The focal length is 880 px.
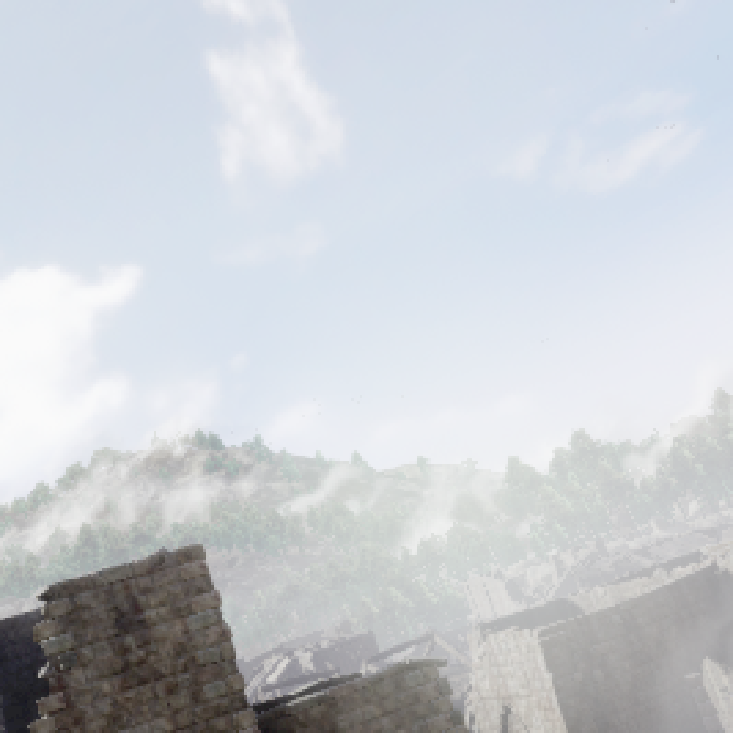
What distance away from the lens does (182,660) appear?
67.8ft

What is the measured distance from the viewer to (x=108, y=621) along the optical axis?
2028 cm

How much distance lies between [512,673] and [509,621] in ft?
31.3

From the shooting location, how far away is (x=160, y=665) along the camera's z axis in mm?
20393

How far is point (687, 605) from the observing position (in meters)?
37.8

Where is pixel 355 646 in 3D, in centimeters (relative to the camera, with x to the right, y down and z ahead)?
(-133, 2154, 6578)

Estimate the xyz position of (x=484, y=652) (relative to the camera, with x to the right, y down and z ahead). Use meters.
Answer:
(4.51, 11.99, 36.70)

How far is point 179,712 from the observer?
2018cm

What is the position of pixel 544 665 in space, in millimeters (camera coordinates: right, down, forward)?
(6239, 11262, 33214)

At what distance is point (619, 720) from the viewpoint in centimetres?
3416

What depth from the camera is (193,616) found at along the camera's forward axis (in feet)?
69.2

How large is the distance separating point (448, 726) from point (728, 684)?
18512 millimetres

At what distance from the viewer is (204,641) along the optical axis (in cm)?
2105

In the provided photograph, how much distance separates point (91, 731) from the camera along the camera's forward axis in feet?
63.1
